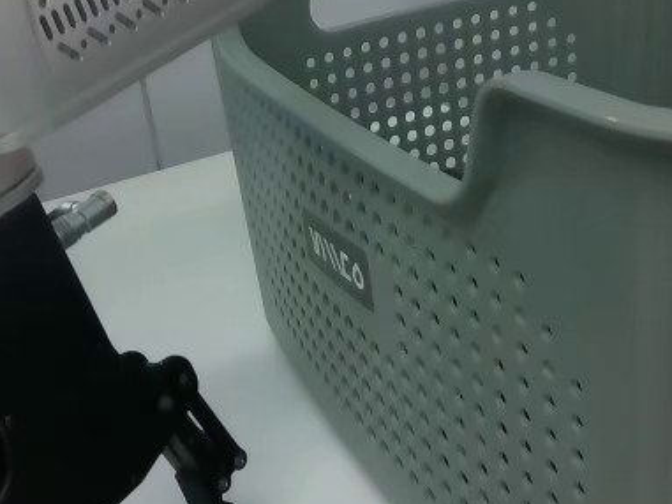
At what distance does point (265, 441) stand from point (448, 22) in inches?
8.93

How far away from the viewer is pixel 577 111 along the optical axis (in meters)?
0.205

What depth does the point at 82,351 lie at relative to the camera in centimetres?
27.8

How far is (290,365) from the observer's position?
492 mm

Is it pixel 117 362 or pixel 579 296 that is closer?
pixel 579 296

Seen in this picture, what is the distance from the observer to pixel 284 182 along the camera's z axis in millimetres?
396

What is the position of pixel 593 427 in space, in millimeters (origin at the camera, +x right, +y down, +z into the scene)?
(59, 41, 249)

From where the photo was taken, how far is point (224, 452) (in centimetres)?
35.7

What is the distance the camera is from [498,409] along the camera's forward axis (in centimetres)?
28.8

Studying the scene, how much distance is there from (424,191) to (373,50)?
0.261 metres

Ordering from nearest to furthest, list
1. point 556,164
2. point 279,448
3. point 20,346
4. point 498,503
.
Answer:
point 556,164
point 20,346
point 498,503
point 279,448

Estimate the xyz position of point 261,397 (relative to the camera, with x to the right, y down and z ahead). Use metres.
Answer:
(-0.033, 0.065, 0.474)

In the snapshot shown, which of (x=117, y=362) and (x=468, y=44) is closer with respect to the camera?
(x=117, y=362)

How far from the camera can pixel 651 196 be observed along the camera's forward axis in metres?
0.203

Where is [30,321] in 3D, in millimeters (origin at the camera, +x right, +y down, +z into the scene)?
(-76, 17, 265)

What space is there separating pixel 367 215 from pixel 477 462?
0.262ft

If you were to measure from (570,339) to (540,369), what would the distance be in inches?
0.73

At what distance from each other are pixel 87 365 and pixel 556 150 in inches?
5.31

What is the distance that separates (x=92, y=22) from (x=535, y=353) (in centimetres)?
13.0

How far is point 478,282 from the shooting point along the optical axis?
27.4 centimetres

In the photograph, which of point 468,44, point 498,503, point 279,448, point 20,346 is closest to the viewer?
point 20,346

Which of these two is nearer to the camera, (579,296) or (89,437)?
(579,296)

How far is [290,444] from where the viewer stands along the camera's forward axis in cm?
44.0
